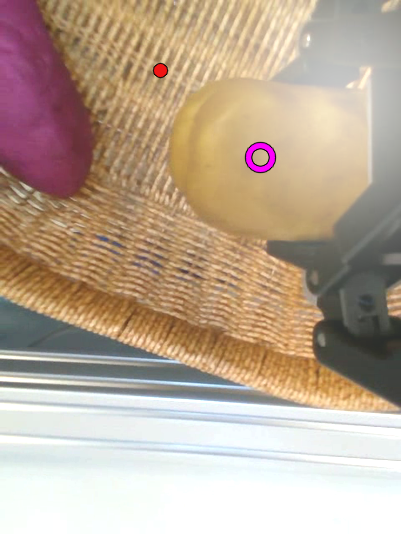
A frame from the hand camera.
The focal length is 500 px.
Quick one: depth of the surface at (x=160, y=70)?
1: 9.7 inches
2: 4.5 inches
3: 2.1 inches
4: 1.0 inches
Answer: 1
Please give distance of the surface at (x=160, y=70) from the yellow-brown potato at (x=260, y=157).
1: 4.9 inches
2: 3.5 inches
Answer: 1
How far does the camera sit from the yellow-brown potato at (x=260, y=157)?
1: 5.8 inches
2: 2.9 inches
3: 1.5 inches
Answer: 1
